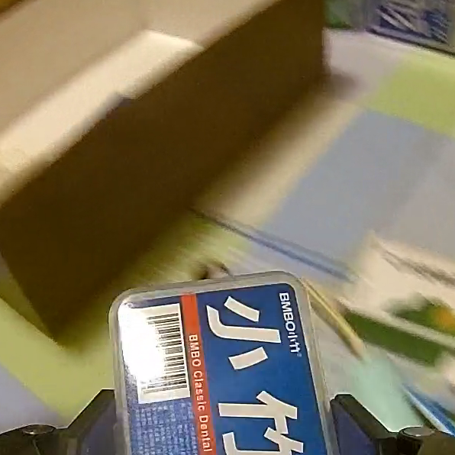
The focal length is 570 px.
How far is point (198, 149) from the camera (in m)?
0.40
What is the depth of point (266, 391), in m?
0.13
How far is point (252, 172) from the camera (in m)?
0.44
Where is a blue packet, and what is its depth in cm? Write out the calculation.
Location: (226, 434)
Opposite edges: (119, 439), (328, 416)
Apparent size = √((328 − 119)² + (439 − 416)²) = 210 px
True size ≈ 4.7 cm
Distance from the camera = focal length × true size ÷ apparent size = 570 × 4.7 ÷ 210 = 12.8 cm
